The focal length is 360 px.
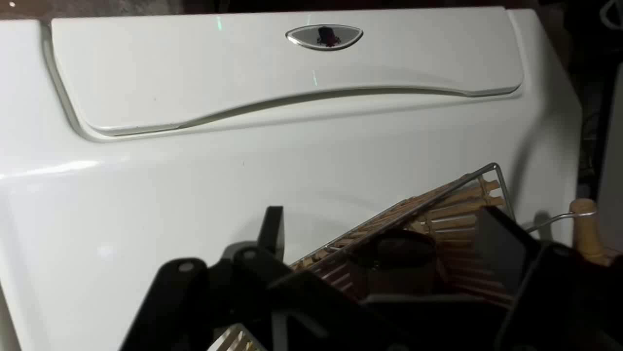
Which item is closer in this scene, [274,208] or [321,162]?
[274,208]

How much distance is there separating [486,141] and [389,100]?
0.14m

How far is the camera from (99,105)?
0.33 m

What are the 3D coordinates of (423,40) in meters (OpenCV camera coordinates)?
(0.137, -0.169, 0.442)

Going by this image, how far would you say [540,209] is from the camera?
0.49 m

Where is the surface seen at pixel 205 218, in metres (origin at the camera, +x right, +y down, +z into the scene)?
(-0.107, 0.041, 0.356)

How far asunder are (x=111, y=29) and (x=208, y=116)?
12.2cm

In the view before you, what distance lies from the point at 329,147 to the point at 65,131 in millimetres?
248

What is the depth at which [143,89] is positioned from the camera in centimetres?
33.6

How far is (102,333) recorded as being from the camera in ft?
1.12

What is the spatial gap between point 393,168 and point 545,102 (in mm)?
245

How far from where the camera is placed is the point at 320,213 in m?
0.39

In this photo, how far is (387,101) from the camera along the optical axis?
16.27 inches

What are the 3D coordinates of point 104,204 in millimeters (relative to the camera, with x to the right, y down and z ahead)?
(-191, 25, 328)

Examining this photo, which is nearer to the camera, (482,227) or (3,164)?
(482,227)

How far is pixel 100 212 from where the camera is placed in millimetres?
328

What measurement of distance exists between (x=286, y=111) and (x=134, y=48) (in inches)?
6.20

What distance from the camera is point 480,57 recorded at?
45.8 centimetres

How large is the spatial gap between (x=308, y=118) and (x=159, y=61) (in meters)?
0.16

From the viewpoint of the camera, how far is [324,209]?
0.39m

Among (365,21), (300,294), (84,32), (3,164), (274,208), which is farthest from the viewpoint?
(365,21)

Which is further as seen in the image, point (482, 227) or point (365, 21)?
point (365, 21)

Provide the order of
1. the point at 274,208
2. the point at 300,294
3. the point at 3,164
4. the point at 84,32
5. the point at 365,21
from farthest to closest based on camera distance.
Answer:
the point at 365,21, the point at 84,32, the point at 3,164, the point at 274,208, the point at 300,294
